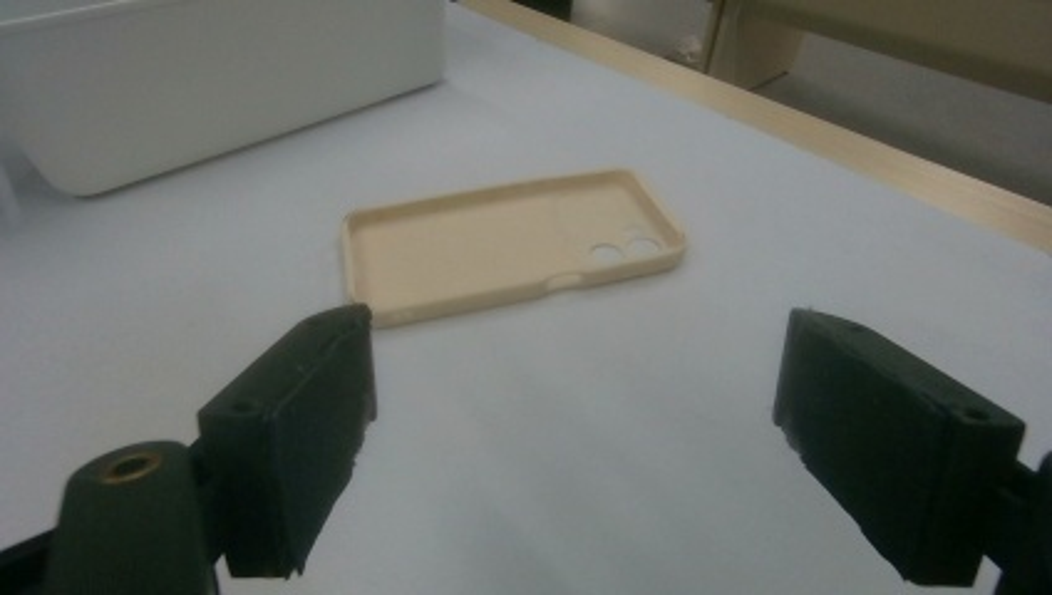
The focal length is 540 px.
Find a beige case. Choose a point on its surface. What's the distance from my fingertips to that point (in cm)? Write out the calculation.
Where the fingertips would meet: pixel (568, 328), depth ≈ 11.2 cm
Beige case: pixel (457, 254), depth ≈ 27.5 cm
Ahead = object depth - fingertip depth = 27.5 - 11.2 = 16.3 cm
Right of the fingertips ≈ -4.3 cm
Down from the fingertips ≈ -2.8 cm
Straight-line distance = sqrt(ahead^2 + right^2 + down^2) = sqrt(16.3^2 + (-4.3)^2 + (-2.8)^2) = 17.1 cm
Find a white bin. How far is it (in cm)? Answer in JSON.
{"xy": [152, 83], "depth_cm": 29.0}
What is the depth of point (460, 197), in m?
0.30
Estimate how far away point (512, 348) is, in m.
0.23
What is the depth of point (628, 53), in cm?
52.4
